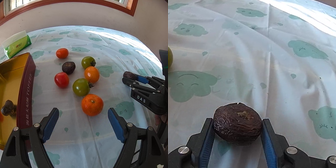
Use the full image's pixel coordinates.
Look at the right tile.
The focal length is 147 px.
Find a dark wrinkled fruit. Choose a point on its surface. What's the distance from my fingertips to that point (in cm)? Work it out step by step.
Where the fingertips would meet: at (238, 124), depth ~ 12.9 cm
Dark wrinkled fruit: at (237, 127), depth ~ 10.3 cm
Ahead = object depth - fingertip depth = 10.3 - 12.9 = -2.6 cm
Right of the fingertips ~ -0.1 cm
Down from the fingertips ~ -0.6 cm
Distance = sqrt(ahead**2 + right**2 + down**2) = sqrt((-2.6)**2 + (-0.1)**2 + (-0.6)**2) = 2.7 cm
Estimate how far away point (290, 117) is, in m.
0.137
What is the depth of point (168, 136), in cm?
11.9
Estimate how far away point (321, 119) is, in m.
0.136
